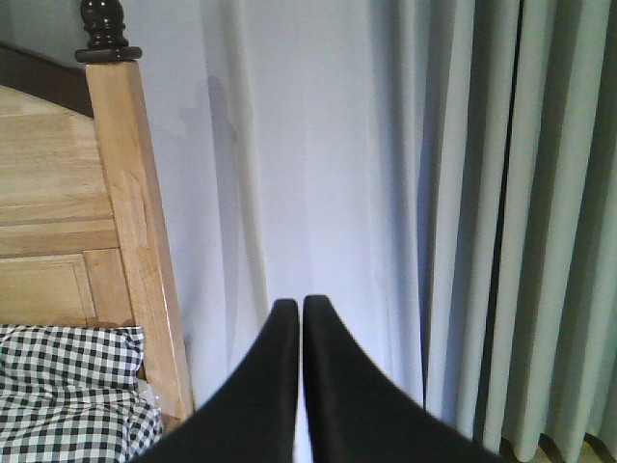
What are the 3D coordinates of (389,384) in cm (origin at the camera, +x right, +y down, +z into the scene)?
(1.5, 2.8, 7.9)

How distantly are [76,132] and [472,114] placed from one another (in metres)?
0.726

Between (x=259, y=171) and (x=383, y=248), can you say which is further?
(x=383, y=248)

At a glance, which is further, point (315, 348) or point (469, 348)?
point (469, 348)

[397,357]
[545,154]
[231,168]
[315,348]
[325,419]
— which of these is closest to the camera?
[325,419]

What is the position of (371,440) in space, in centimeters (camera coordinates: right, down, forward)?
(0.9, 3.0, 6.2)

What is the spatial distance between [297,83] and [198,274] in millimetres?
410

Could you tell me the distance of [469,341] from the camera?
109.1 cm

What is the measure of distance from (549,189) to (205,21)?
2.478ft

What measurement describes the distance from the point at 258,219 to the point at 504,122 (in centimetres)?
50.8

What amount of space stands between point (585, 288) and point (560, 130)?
1.213 ft

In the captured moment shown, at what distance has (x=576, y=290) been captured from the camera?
109.7cm

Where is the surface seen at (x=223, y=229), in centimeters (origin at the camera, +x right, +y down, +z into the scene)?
(-14.8, 3.5, 92.7)

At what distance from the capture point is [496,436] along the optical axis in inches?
45.88

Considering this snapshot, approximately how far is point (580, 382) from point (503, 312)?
28.9 centimetres

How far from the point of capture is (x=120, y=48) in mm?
699

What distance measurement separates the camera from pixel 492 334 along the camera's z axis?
1.086 m

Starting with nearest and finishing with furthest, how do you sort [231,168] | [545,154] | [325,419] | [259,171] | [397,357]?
[325,419] → [259,171] → [231,168] → [545,154] → [397,357]

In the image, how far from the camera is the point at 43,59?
2.327 ft

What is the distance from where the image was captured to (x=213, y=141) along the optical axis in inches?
34.71

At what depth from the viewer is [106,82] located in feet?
2.286

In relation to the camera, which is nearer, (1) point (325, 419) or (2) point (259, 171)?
(1) point (325, 419)

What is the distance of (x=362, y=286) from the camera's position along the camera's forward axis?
919mm
